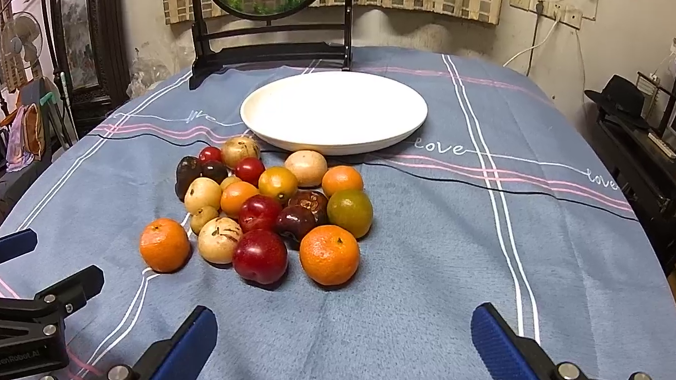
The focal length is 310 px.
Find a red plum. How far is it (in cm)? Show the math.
Pixel: (259, 256)
Endpoints: (237, 244), (286, 269)
Size in pixels = sqrt((286 - 237)^2 + (269 - 244)^2) = 55 px
Physical size: about 4.1 cm
Depth = focal length * physical size / size in pixels = 310 * 4.1 / 55 = 23.1 cm
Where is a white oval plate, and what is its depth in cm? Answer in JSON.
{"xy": [298, 92], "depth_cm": 47.5}
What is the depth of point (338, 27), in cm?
54.7
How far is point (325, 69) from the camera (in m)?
0.616
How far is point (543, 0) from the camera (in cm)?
80.2
